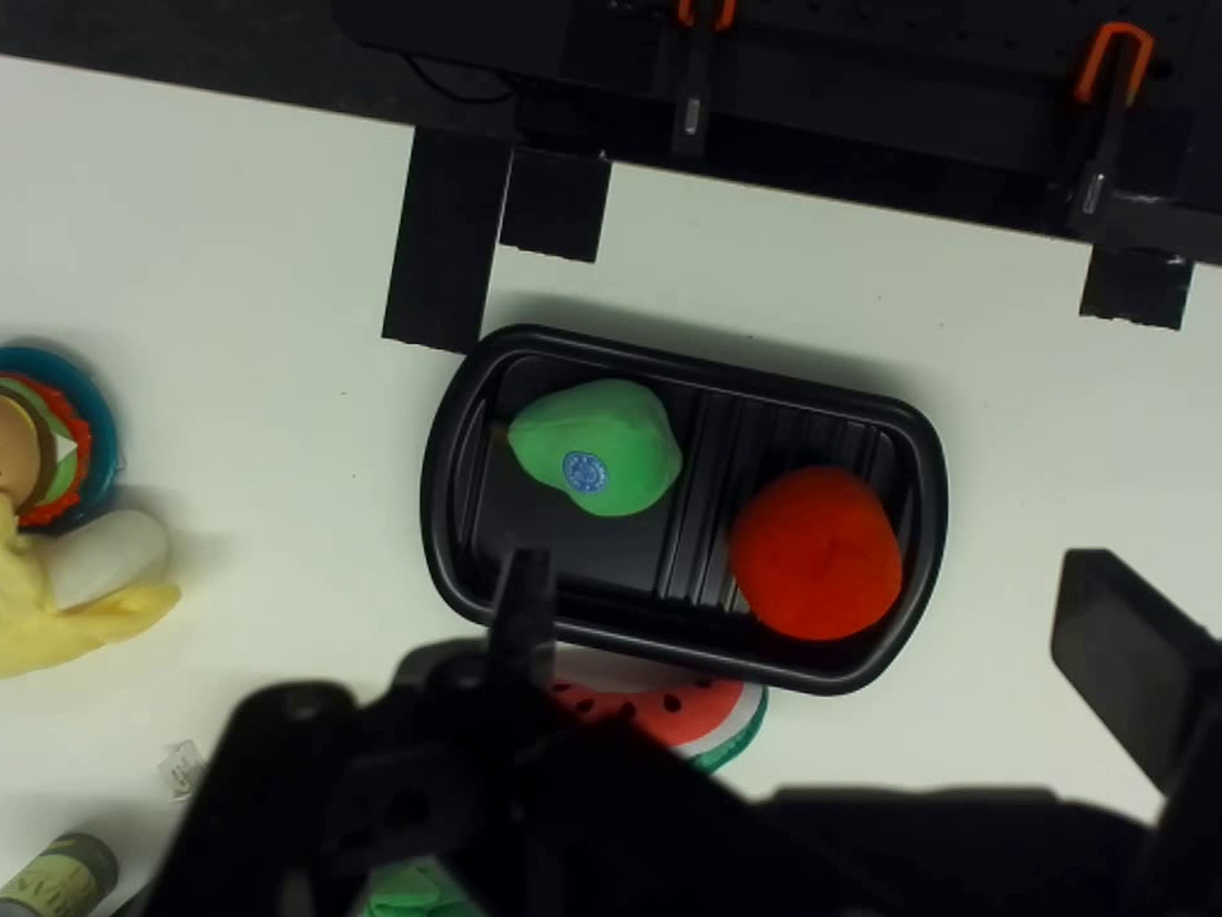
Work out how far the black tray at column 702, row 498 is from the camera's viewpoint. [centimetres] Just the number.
48.2
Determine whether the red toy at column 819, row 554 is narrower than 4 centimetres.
no
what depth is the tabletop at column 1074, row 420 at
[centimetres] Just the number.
47.4
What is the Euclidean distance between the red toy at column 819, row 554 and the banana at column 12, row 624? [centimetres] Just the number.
38.9
